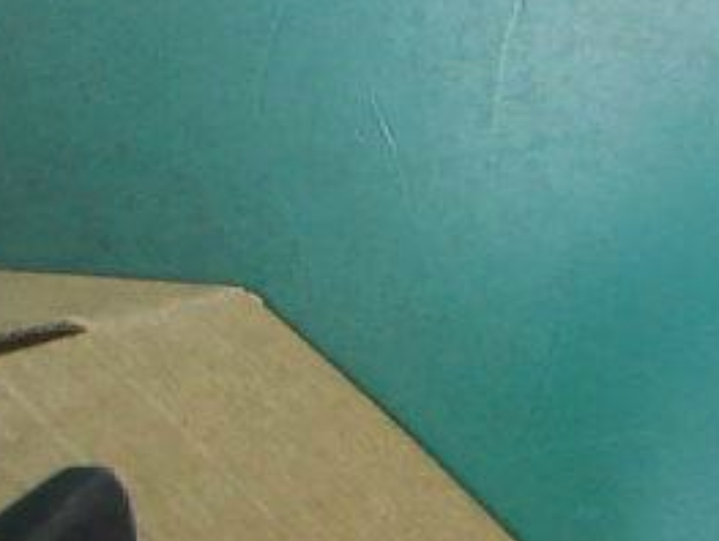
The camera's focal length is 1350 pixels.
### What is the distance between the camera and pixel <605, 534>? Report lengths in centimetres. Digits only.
26.2

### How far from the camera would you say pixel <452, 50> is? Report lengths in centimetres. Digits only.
26.0

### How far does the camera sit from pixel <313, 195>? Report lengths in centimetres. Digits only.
27.1

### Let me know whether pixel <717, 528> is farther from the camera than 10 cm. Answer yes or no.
Yes.

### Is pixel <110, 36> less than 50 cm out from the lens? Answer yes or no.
Yes.

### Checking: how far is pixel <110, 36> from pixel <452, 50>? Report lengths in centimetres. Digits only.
7.0

